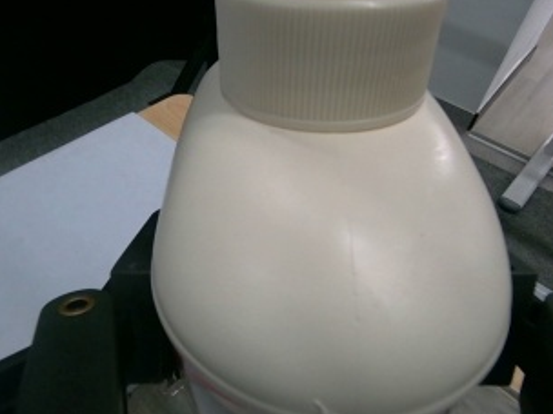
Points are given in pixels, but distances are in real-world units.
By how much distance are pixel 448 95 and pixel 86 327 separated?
1.677m

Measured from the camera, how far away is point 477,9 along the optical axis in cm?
130.4

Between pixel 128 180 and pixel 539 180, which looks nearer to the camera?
pixel 128 180

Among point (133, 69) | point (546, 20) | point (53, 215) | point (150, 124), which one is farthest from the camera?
point (546, 20)

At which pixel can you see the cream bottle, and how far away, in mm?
[337,262], 60 mm

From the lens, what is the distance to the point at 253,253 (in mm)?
61

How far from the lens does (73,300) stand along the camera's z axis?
0.070m

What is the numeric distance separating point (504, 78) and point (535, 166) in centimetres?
46.5

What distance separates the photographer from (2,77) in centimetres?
121.4

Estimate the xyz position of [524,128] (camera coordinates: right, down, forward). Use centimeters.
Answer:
(96.6, -30.9, 155.5)

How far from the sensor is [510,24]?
1283mm

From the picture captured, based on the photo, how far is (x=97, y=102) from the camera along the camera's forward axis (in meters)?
1.529

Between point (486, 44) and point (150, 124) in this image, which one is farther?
point (486, 44)

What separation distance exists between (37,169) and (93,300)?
38.6 cm

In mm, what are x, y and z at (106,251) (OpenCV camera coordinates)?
(-146, 38, 334)

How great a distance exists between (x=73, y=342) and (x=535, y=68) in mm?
2292

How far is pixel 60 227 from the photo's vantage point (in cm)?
34.6

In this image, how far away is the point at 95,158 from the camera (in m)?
0.406
